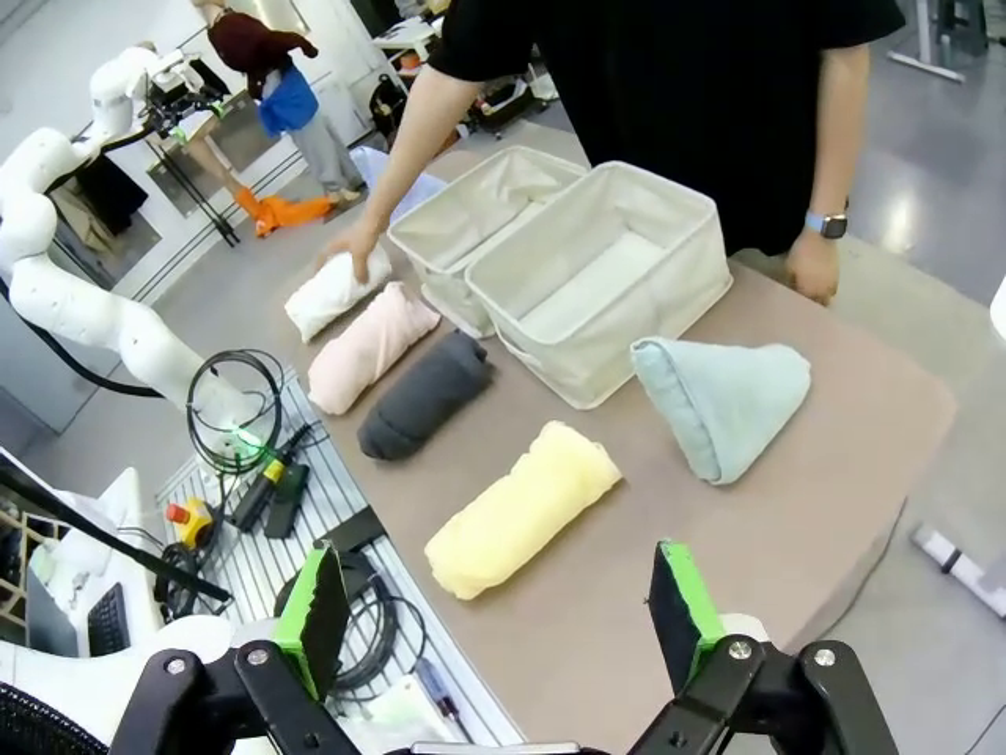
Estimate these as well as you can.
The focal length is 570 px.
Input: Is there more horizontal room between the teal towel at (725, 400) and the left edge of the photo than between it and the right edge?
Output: Yes
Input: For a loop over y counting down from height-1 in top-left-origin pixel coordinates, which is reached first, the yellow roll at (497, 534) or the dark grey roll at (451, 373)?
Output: The yellow roll
